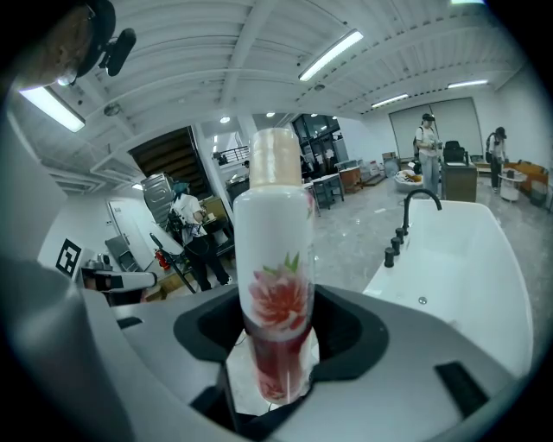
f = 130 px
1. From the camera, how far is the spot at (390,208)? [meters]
The spot at (390,208) sits about 2.044 meters away.
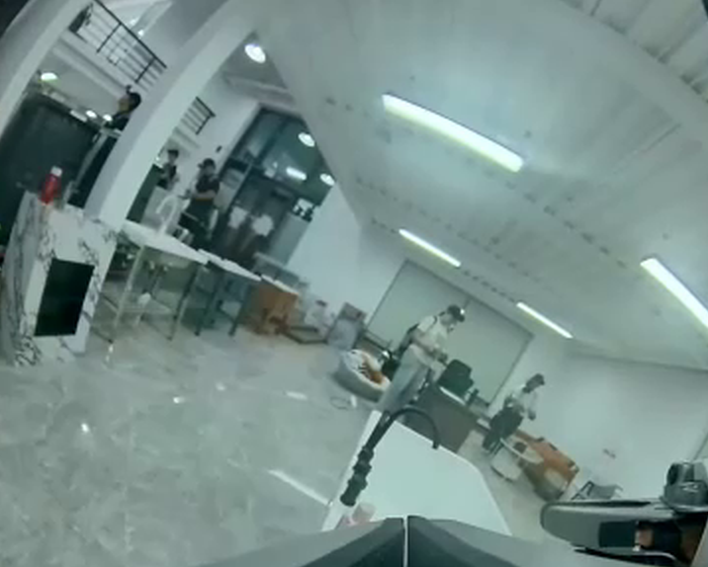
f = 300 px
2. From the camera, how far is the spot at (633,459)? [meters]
The spot at (633,459) sits about 2.460 meters away.
